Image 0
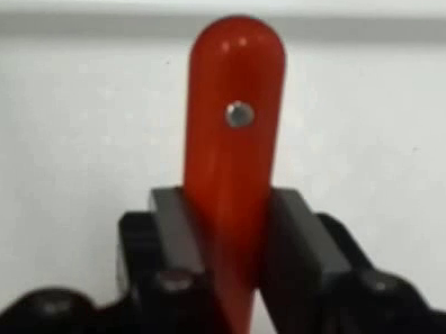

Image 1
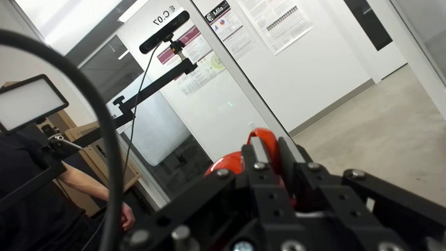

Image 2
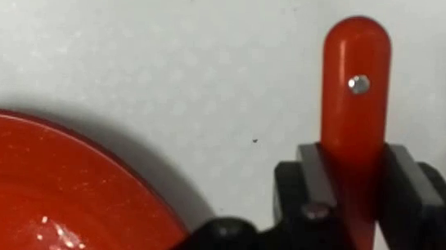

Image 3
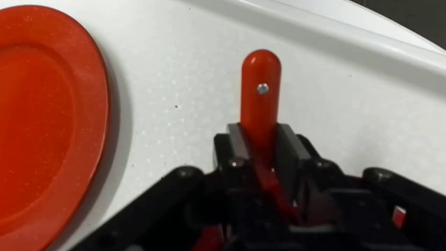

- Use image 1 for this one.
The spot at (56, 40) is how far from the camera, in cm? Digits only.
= 276
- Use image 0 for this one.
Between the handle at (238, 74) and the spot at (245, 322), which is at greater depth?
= spot at (245, 322)
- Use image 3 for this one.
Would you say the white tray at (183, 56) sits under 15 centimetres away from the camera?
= No.
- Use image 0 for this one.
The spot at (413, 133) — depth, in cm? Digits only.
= 32
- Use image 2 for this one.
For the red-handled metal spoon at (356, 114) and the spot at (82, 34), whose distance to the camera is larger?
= spot at (82, 34)
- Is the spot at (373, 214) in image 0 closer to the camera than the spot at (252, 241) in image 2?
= No.
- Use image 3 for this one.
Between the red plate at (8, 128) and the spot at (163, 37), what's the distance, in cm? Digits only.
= 17
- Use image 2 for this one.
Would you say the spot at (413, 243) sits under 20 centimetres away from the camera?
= Yes.
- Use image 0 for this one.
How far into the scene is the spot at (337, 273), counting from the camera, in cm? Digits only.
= 14
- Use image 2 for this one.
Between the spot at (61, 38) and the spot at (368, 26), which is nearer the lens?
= spot at (368, 26)
